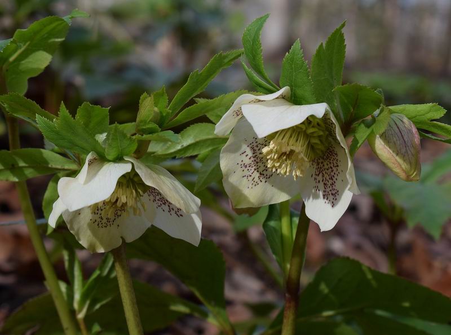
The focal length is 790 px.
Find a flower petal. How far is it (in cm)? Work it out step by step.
Position in the image: (105, 228)
Edge pixels: (69, 229), (150, 224)
Apparent size = √((150 − 69)² + (229 − 224)²) = 81 px
Actual size ≈ 3.6 cm
Distance = focal length × actual size ÷ apparent size = 790 × 3.6 ÷ 81 = 35.1 cm
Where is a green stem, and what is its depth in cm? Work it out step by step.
Position in the image: (127, 290)
Edge pixels: (118, 246), (136, 334)
Apparent size = √((136 − 118)² + (334 − 246)²) = 90 px
Actual size ≈ 3.9 cm
Distance = focal length × actual size ÷ apparent size = 790 × 3.9 ÷ 90 = 34.2 cm
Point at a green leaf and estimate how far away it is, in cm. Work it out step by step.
Position in the image: (188, 267)
Edge pixels: (144, 233), (229, 322)
Apparent size = √((229 − 144)² + (322 − 233)²) = 123 px
Actual size ≈ 6.5 cm
Distance = focal length × actual size ÷ apparent size = 790 × 6.5 ÷ 123 = 41.7 cm
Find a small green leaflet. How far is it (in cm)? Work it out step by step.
Position in the image: (330, 70)
Edge pixels: (340, 123), (343, 22)
Apparent size = √((343 − 340)² + (123 − 22)²) = 101 px
Actual size ≈ 4.3 cm
Distance = focal length × actual size ÷ apparent size = 790 × 4.3 ÷ 101 = 33.6 cm
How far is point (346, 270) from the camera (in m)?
0.408
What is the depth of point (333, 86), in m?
0.337
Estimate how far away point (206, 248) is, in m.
0.415
